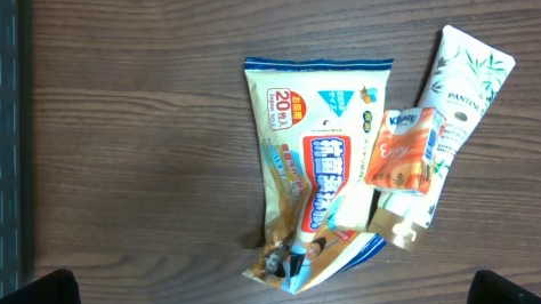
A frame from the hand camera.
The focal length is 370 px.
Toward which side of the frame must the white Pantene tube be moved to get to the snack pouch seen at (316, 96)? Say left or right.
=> Left.
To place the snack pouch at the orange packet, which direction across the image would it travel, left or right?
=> Right.
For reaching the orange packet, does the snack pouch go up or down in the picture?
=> Down.
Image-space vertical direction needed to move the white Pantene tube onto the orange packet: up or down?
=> Down.
